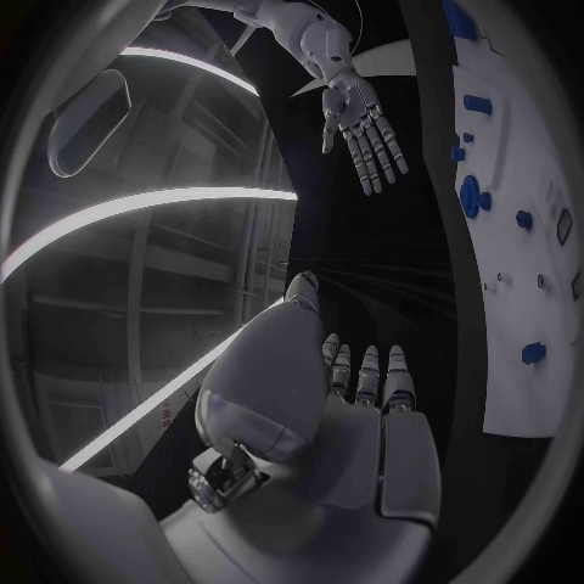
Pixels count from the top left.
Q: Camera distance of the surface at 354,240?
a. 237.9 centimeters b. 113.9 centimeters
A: b
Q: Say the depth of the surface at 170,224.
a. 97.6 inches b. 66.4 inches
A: b
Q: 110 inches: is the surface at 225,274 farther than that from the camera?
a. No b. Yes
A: a
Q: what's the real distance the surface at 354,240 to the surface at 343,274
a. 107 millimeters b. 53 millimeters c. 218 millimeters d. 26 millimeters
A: c
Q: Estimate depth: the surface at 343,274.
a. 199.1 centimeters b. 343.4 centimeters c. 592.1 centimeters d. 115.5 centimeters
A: d
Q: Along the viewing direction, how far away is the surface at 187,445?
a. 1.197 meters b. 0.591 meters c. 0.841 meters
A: b
